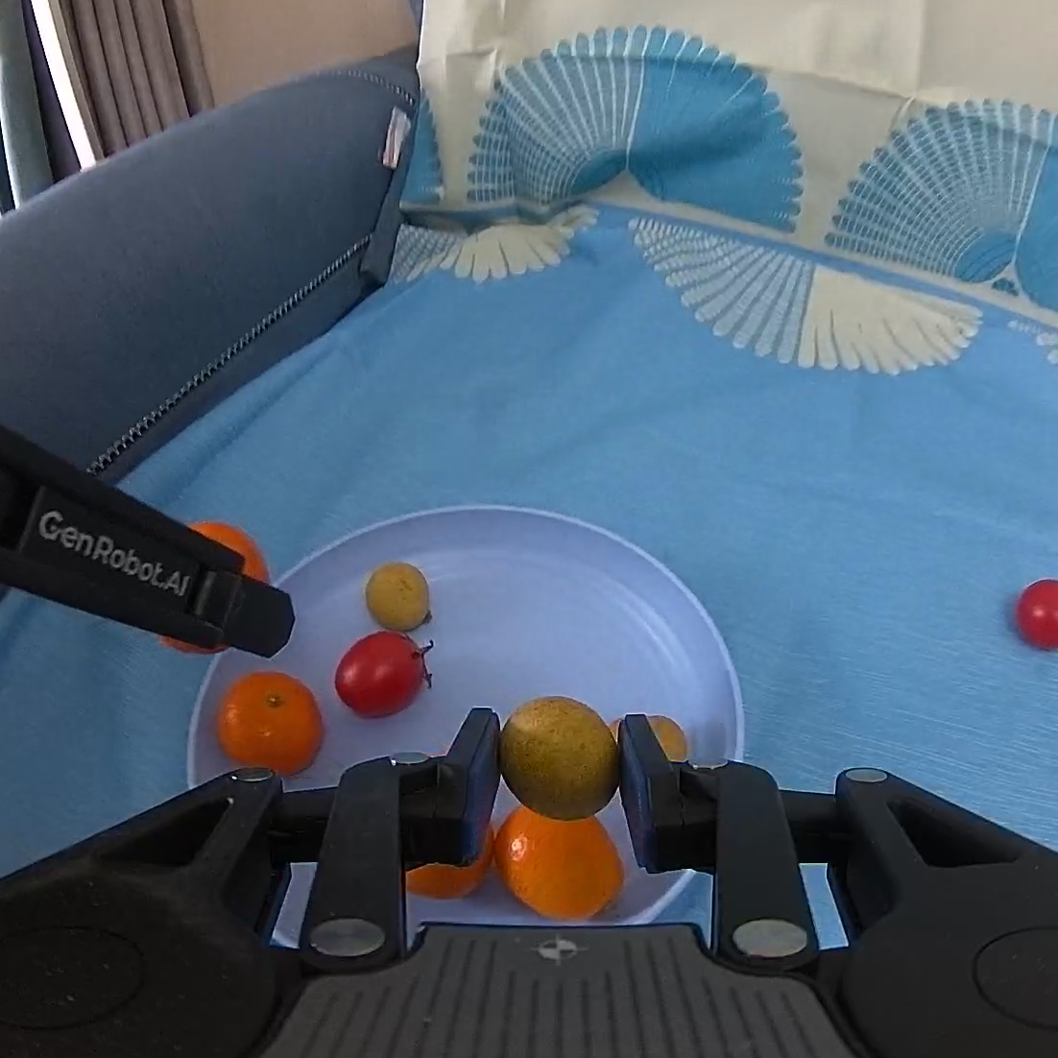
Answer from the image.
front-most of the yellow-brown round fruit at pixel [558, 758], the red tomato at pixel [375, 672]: the yellow-brown round fruit
